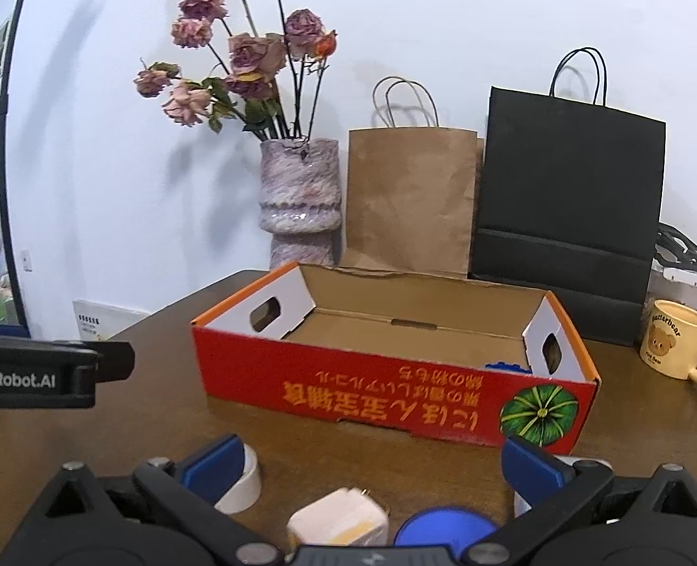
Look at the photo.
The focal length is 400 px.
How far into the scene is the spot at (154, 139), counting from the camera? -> 80 centimetres.
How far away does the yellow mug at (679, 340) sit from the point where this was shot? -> 36 centimetres.
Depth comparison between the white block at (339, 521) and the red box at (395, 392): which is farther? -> The red box.
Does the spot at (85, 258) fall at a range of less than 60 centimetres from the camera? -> No.
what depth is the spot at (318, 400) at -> 30 centimetres.
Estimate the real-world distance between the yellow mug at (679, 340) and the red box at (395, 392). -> 38 centimetres.
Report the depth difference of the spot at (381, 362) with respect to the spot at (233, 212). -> -50 centimetres.
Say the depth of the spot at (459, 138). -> 54 centimetres.
